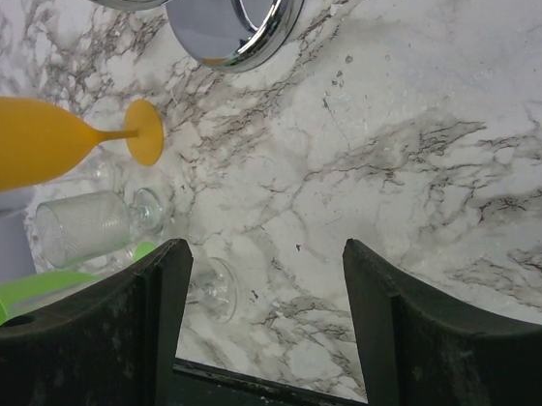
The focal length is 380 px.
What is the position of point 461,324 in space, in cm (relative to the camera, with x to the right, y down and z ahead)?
(3.3, 2.1, 6.6)

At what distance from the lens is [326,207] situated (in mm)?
303

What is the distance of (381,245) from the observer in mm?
279

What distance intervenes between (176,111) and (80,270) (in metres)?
0.366

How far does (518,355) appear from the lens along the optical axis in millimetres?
44

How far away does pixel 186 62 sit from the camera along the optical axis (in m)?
0.369

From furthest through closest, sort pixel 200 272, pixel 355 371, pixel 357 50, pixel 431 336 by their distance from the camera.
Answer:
pixel 200 272, pixel 355 371, pixel 357 50, pixel 431 336

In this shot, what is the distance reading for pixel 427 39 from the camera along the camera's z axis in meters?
0.232

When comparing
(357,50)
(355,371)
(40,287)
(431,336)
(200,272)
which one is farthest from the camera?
(200,272)

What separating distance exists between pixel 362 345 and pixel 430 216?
160 mm

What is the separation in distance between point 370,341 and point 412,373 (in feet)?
0.114

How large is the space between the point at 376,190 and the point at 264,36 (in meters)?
0.145

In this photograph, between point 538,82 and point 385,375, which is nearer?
point 385,375

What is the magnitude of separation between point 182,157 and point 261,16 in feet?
0.571

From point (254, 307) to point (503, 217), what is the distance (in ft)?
0.789

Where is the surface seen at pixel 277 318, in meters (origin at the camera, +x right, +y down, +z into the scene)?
(0.006, 0.110, 0.362)

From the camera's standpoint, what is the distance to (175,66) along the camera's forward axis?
14.98 inches

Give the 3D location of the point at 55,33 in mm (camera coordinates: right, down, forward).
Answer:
(-296, -233, 519)

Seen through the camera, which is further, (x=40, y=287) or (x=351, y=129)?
(x=40, y=287)

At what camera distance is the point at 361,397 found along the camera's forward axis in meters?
0.320

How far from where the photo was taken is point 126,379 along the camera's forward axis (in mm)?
89

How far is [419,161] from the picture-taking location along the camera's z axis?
0.820ft

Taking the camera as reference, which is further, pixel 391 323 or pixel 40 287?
pixel 40 287
